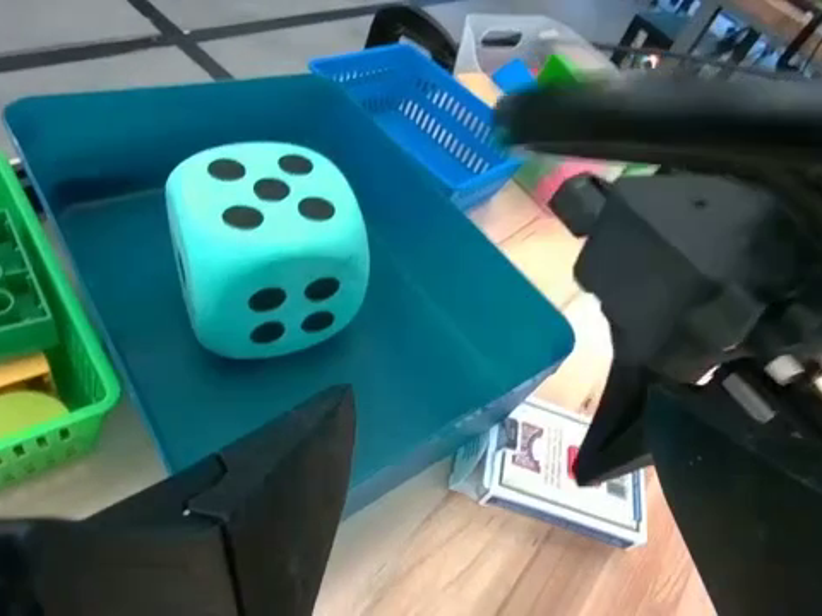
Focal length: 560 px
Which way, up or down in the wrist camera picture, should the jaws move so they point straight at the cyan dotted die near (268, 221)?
The answer is up.
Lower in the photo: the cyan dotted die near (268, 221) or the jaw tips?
In the photo, the jaw tips appear lower than the cyan dotted die near (268, 221).
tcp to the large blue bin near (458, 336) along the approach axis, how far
23.9 cm more.
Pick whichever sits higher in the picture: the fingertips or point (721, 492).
The fingertips are higher in the picture.
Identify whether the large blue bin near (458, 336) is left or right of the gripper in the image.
Confirmed: left.
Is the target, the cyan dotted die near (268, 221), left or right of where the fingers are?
Left, judging by the image.
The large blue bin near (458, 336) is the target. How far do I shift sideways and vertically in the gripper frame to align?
It's 1.2 cm left and 8.2 cm down.
